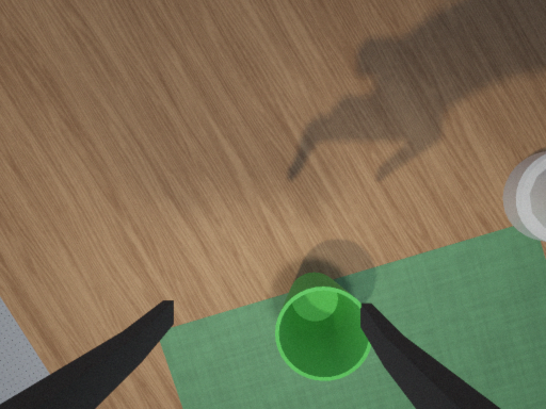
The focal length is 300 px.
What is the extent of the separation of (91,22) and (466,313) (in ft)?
1.606

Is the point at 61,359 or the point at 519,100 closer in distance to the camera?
the point at 519,100

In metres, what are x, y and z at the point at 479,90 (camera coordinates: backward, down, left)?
(-0.301, -0.113, -0.204)

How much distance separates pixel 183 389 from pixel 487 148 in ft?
1.331

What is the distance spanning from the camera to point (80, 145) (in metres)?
0.322

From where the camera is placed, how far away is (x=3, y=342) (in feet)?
4.327

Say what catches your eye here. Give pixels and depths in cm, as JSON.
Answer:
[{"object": "cup", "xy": [321, 329], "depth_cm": 30.3}]

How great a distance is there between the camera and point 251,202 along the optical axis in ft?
1.042

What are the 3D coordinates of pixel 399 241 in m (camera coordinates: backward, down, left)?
(-0.313, 0.038, -0.130)

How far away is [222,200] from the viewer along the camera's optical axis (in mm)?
319

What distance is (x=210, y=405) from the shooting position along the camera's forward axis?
333 millimetres

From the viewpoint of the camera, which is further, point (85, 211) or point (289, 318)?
point (85, 211)

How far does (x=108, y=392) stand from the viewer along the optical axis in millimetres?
83

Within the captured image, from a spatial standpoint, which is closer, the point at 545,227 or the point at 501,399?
the point at 545,227

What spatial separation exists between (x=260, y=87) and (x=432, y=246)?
0.784 ft

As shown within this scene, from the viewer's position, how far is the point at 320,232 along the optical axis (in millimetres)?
316

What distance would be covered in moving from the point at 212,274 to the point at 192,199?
82 millimetres

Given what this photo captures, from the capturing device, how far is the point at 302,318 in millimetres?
316
